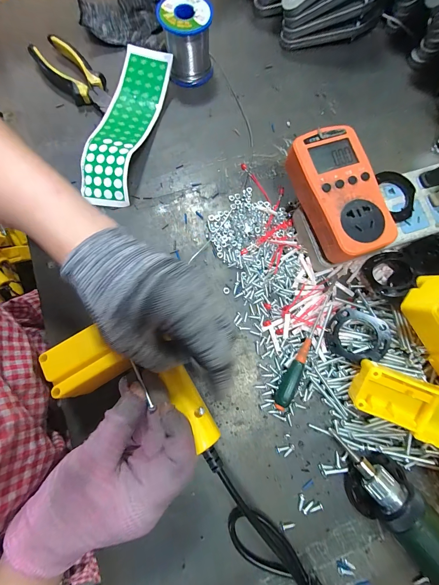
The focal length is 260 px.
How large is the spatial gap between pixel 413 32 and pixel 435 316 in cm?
47.7

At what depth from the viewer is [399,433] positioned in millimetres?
257

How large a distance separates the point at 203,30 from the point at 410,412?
0.478 meters

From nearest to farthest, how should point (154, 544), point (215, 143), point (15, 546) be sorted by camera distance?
point (15, 546), point (154, 544), point (215, 143)

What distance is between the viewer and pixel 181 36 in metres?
0.305

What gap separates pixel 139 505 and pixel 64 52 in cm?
53.2

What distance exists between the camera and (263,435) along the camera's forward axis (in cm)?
26.1

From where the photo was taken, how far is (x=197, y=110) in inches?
13.90

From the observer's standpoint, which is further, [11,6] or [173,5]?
[11,6]

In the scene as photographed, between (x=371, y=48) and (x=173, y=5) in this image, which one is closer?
(x=173, y=5)

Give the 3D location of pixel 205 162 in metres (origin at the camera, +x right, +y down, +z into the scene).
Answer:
(-0.018, -0.169, 0.331)

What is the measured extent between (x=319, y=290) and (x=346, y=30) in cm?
38.6

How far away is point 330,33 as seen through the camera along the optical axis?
0.365m

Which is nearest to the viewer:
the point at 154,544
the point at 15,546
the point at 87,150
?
the point at 15,546

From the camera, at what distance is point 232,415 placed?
0.264 meters

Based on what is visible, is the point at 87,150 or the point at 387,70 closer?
the point at 87,150

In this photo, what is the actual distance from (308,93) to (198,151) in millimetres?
183

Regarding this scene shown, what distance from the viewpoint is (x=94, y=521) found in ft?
0.531

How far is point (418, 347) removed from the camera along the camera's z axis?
257mm

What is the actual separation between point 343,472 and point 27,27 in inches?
27.75

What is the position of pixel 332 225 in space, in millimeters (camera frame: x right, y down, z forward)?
(104, -62, 236)

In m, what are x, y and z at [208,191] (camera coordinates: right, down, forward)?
(-0.014, -0.126, 0.319)

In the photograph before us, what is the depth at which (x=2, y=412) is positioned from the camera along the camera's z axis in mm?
185
